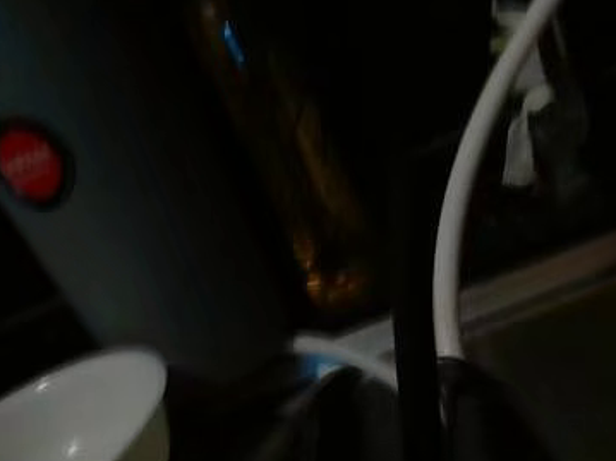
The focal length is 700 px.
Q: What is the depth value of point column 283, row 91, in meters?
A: Roughly 0.405 meters from the viewpoint.
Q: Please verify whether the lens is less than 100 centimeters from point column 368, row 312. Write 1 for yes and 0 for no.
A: 1
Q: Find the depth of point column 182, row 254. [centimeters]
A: The camera is 37.4 centimeters from point column 182, row 254.
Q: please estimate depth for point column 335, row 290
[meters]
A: Its depth is about 0.447 meters.
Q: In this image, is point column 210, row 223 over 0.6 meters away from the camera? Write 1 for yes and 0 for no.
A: 0
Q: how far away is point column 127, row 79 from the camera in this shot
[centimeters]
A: The depth is 35.0 centimeters.
